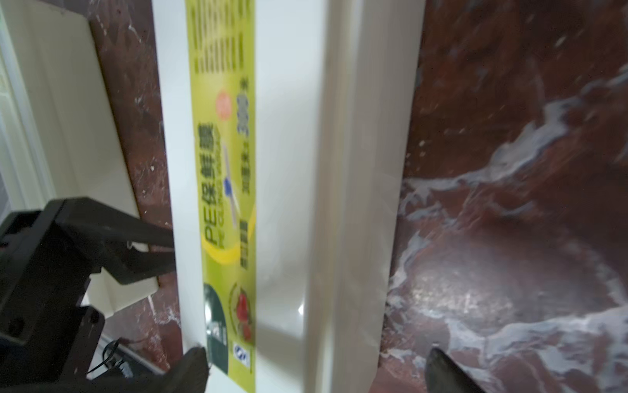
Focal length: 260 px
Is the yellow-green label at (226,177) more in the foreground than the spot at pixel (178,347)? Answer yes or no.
Yes.
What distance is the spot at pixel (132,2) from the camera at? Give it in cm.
27.5 centimeters.
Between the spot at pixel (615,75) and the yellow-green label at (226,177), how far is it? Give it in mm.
152 millimeters.
